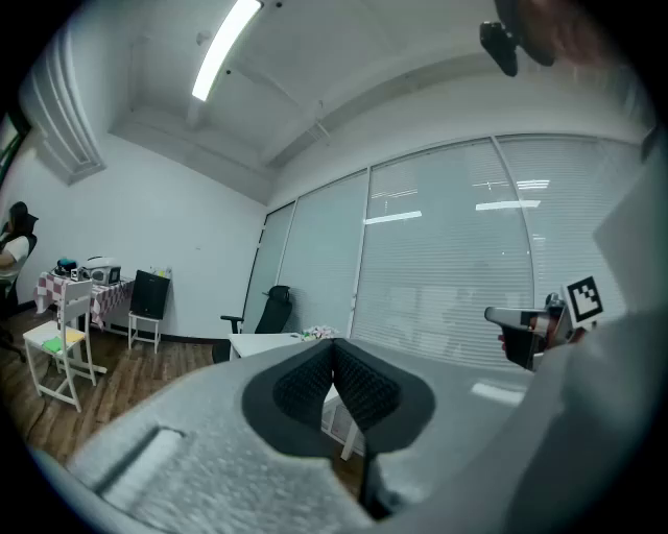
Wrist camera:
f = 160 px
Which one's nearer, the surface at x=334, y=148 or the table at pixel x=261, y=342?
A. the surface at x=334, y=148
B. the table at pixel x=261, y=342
B. the table at pixel x=261, y=342

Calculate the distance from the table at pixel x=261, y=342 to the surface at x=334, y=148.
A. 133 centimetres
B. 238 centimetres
B. 238 centimetres

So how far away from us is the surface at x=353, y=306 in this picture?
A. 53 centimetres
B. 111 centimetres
B. 111 centimetres

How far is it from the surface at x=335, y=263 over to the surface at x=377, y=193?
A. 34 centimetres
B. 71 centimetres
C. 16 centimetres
B. 71 centimetres

